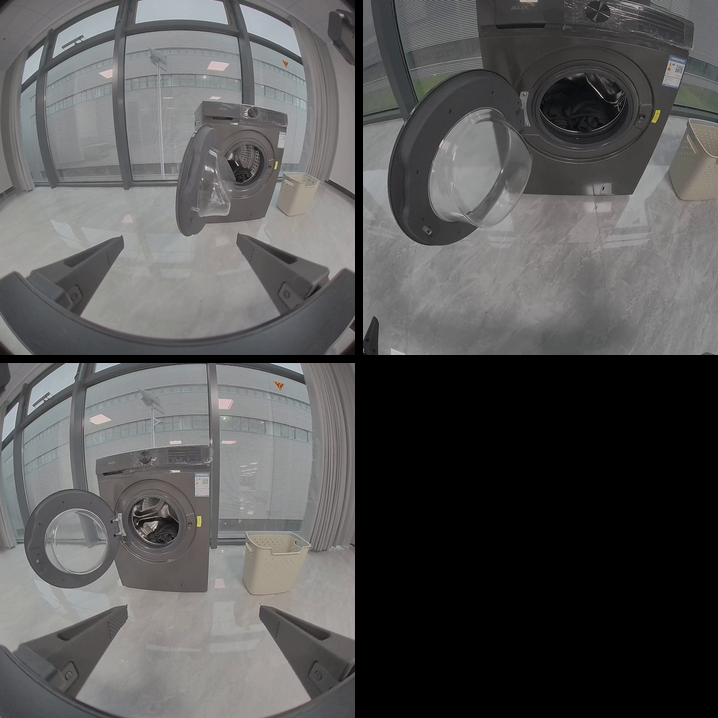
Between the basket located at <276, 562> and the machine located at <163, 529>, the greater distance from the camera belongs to the machine.
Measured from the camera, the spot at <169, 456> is 0.56 m away.
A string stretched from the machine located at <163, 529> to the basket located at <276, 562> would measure 0.68 m.
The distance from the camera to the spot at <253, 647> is 0.49 m.
